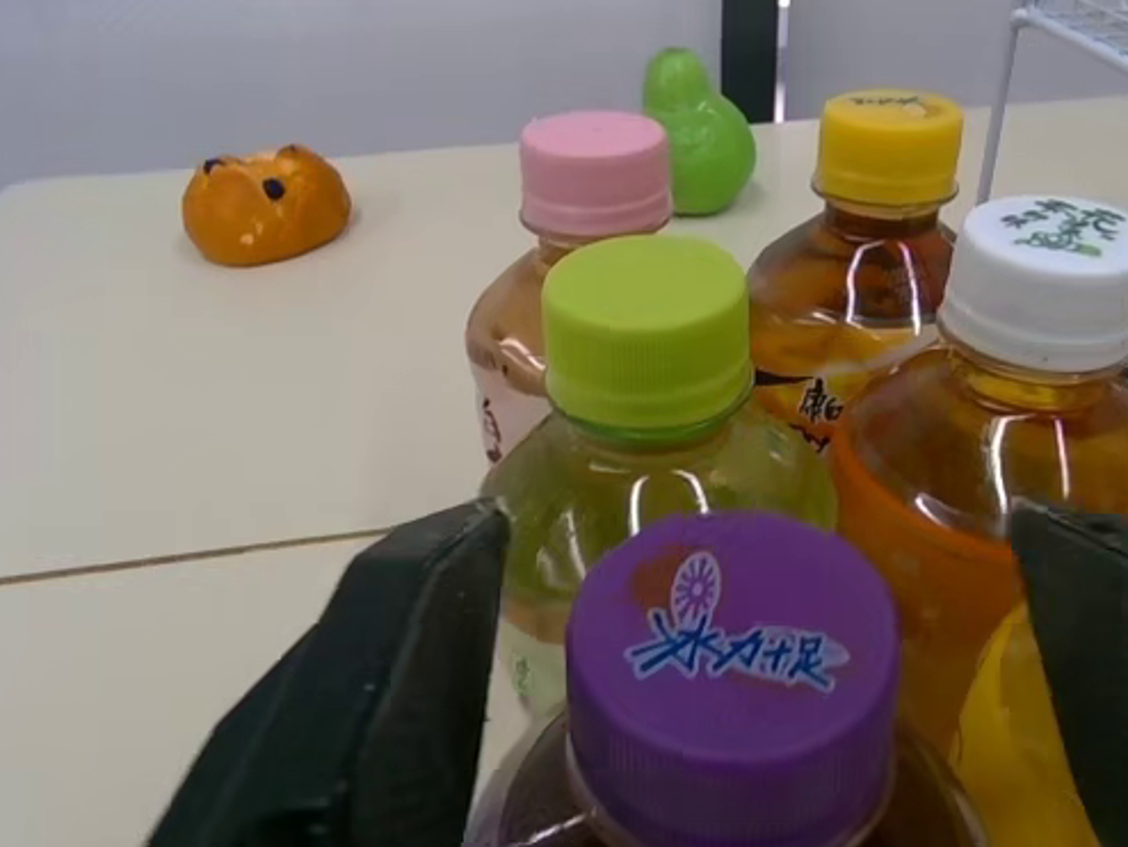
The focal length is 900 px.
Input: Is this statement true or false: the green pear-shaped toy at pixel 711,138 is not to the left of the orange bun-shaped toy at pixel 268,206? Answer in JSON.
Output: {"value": "true"}
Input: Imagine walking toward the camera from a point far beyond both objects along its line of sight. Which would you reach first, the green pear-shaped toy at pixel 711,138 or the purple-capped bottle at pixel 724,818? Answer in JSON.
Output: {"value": "the green pear-shaped toy"}
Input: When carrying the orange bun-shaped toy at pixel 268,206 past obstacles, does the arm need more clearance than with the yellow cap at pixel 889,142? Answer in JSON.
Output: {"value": "yes"}
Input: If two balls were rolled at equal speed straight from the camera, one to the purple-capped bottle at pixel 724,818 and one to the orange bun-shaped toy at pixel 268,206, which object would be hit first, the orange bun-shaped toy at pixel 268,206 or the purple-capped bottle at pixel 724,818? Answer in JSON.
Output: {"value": "the purple-capped bottle"}
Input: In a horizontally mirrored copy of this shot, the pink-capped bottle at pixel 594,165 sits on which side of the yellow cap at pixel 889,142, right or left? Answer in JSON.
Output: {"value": "right"}
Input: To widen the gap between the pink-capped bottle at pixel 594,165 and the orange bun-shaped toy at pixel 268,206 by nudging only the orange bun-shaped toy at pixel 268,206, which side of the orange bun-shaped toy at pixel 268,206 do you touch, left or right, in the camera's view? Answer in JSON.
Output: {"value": "right"}
